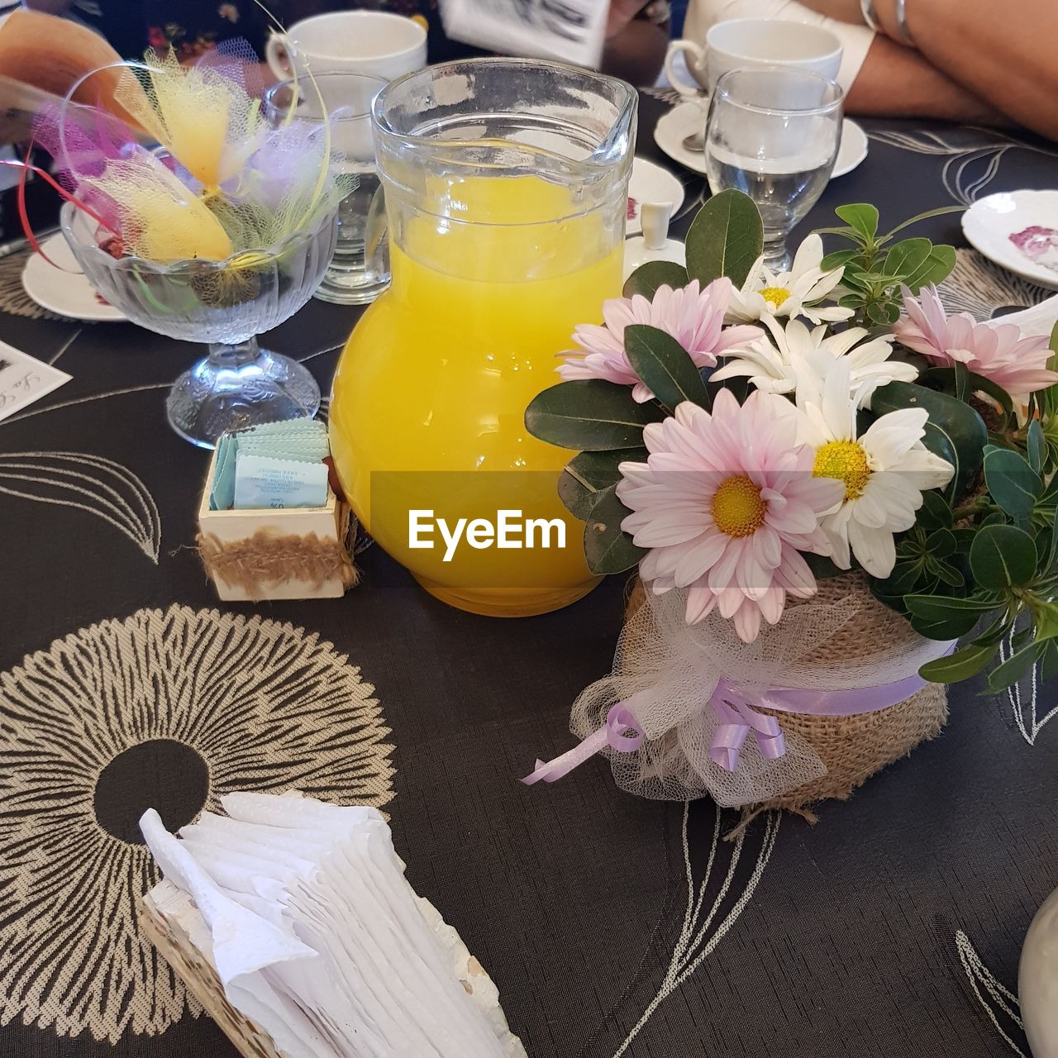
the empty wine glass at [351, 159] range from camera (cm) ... 77.7
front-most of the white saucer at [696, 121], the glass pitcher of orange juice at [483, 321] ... glass pitcher of orange juice
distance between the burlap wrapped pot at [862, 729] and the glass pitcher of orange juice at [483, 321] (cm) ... 21.0
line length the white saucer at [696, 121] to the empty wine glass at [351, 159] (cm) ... 25.2
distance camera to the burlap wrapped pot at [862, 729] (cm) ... 53.3
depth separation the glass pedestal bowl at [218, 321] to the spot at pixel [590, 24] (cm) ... 31.2
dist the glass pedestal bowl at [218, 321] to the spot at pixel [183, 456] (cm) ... 7.7
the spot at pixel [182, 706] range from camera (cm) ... 58.7
